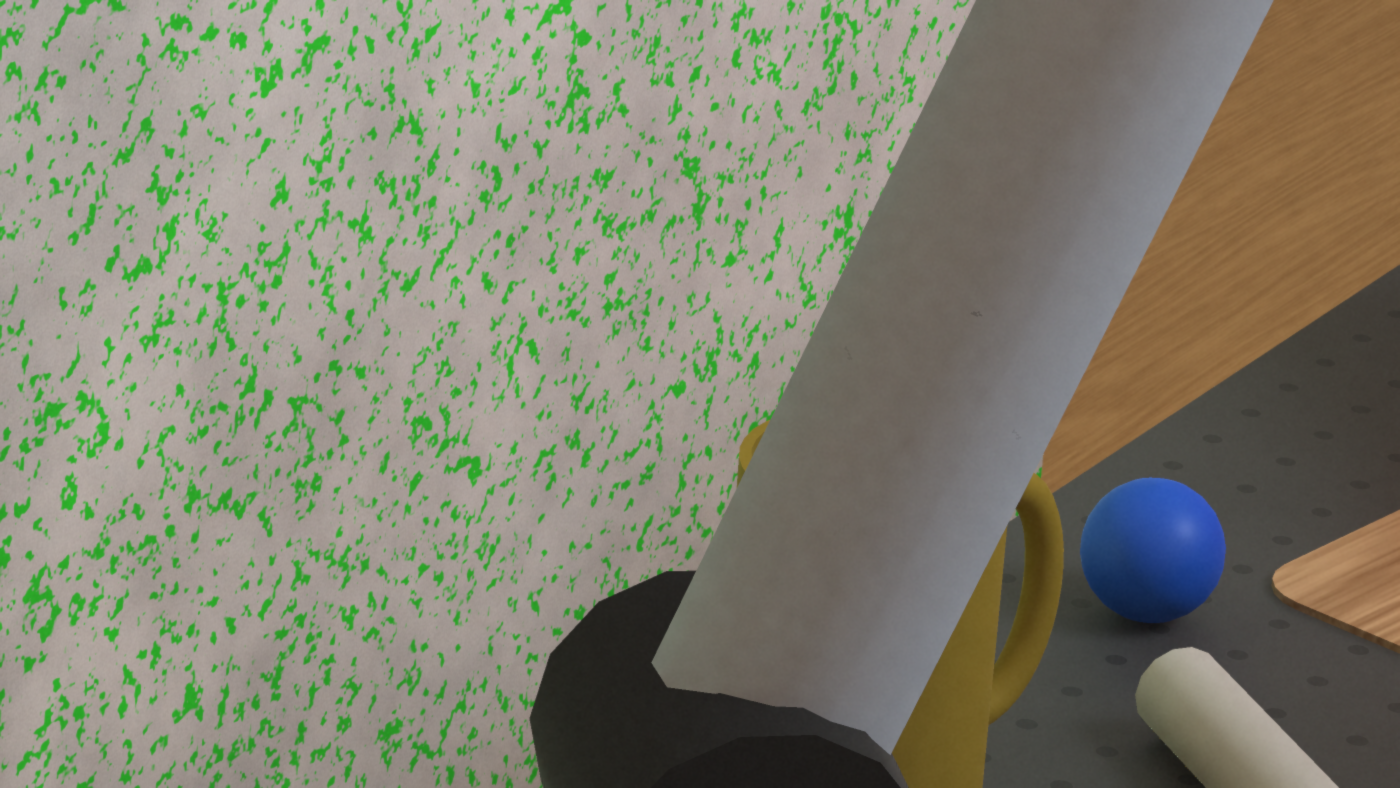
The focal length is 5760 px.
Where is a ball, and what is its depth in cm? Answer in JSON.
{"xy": [1152, 550], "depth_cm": 156.0}
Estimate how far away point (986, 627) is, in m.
1.413
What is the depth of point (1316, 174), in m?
4.049
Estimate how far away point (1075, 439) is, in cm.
361.0
